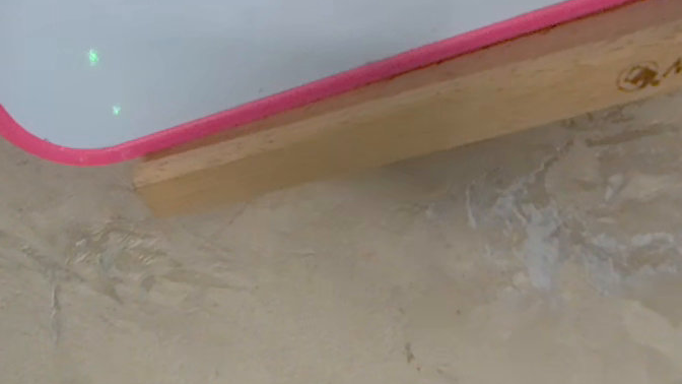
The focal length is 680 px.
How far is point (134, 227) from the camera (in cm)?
24.3
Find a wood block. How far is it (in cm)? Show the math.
Pixel: (514, 88)
Edges: (496, 45), (521, 130)
Size in the image = √((521 − 496)² + (130 − 45)²) = 89 px
True size ≈ 2.2 cm
Distance from the camera = focal length × true size / size in the image = 680 × 2.2 / 89 = 16.8 cm
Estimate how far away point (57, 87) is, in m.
0.168
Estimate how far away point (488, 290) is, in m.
0.213
